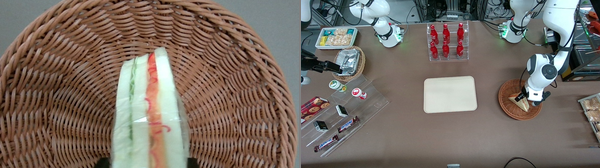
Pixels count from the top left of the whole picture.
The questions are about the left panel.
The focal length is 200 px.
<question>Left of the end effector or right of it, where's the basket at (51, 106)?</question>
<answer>left</answer>
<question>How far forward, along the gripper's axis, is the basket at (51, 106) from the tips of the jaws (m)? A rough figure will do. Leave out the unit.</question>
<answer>0.07</answer>
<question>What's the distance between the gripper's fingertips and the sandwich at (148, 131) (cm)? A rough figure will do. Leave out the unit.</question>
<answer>4</answer>
